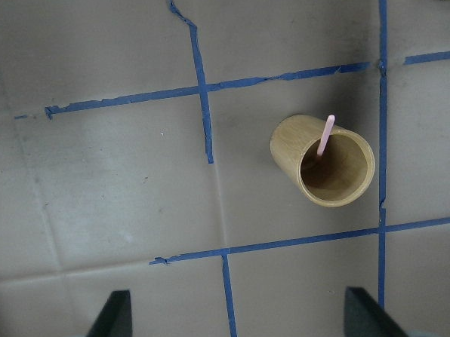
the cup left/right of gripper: Right.
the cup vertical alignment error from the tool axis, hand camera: Up: 2.4 cm.
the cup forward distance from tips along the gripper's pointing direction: 26.3 cm.
